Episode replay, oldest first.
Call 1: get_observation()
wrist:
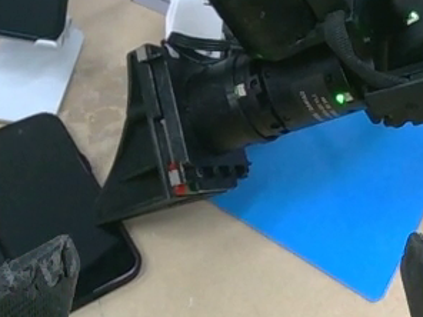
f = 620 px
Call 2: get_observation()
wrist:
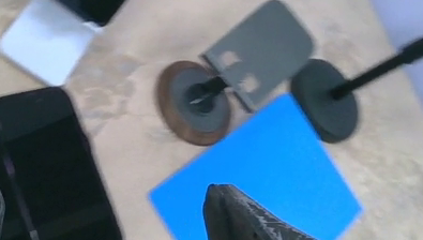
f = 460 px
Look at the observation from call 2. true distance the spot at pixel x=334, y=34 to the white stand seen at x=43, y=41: 45 cm
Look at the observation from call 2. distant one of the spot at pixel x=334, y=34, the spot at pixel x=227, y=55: the spot at pixel x=334, y=34
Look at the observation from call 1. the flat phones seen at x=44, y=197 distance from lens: 45 cm
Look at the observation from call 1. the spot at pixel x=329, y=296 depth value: 44 cm
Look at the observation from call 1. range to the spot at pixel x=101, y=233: 44 cm
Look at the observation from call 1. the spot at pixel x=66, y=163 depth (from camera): 47 cm
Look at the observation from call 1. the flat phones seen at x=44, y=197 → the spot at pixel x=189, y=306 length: 13 cm
